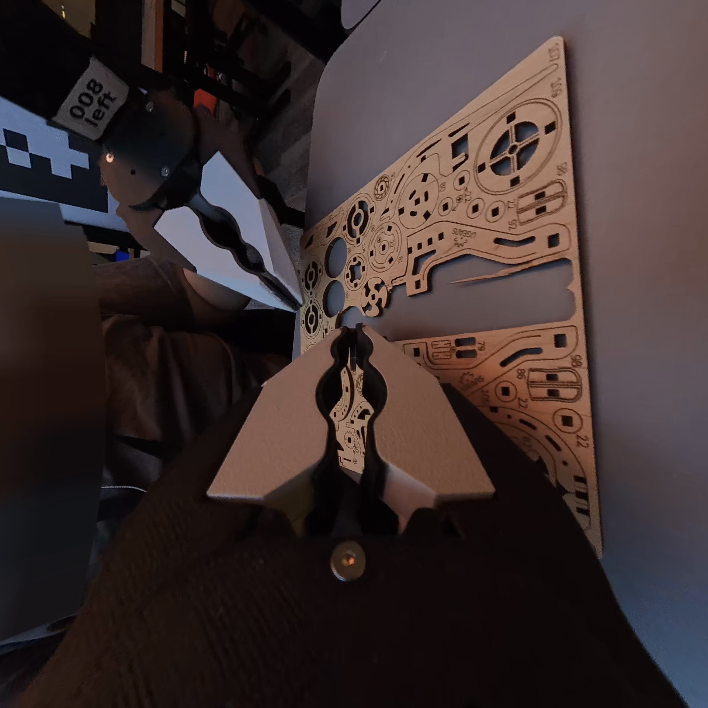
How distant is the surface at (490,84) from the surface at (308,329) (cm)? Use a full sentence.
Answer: Measured in 3D, the distance from the surface at (308,329) to the surface at (490,84) is 16.6 centimetres.
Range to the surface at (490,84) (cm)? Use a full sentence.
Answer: In this image, the depth of the surface at (490,84) is roughly 11.8 centimetres.
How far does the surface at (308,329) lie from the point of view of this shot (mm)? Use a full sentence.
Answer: The distance between the lens and the surface at (308,329) is 226 millimetres.
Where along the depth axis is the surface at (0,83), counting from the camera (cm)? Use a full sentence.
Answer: From where the picture was taken, the surface at (0,83) is about 12.9 centimetres away.
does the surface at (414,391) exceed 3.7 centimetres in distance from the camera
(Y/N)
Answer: Y.
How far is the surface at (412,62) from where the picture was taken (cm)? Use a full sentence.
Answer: Measured from the camera, the surface at (412,62) is 15.0 centimetres away.
